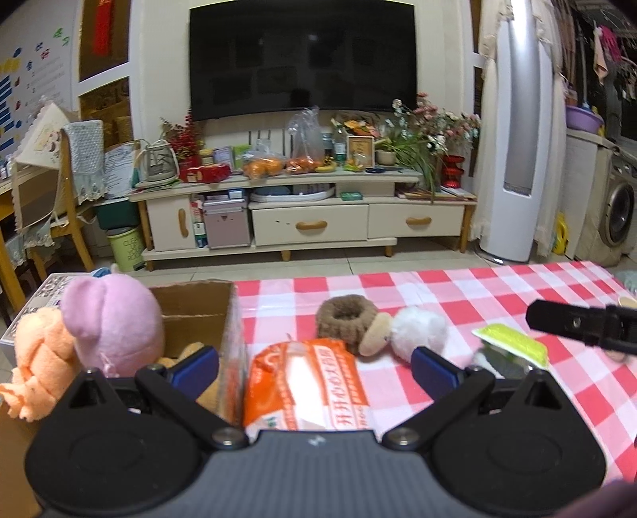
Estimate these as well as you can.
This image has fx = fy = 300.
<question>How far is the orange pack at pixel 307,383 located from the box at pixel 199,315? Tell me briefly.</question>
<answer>Around 0.147 meters.</answer>
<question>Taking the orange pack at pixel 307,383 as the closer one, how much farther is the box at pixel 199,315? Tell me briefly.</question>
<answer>Around 0.086 meters deeper.</answer>
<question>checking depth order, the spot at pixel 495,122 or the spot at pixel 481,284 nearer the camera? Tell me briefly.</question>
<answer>The spot at pixel 481,284 is closest.</answer>
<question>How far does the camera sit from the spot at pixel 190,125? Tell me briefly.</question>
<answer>That's 1.284 meters.</answer>
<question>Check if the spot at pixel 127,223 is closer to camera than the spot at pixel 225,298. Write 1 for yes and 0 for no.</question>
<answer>0</answer>
